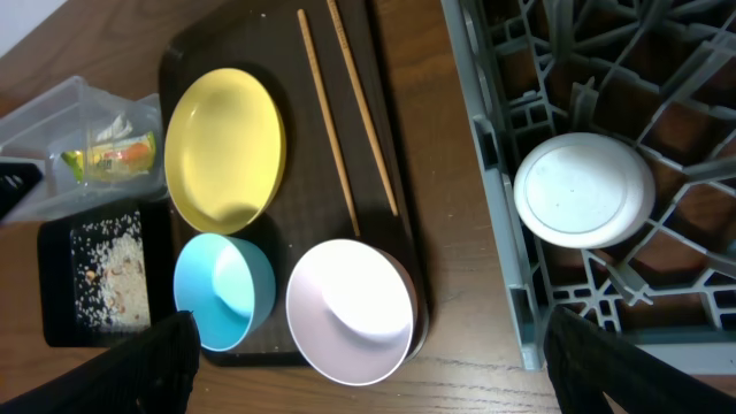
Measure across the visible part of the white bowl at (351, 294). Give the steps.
Actual size ≈ 11.7 cm
Edges: (333, 380), (366, 245)
Size in pixels = sqrt((366 - 333)^2 + (380 - 245)^2) = 139 px
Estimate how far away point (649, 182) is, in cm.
19.8
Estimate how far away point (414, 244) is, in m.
0.322
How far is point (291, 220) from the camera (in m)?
0.388
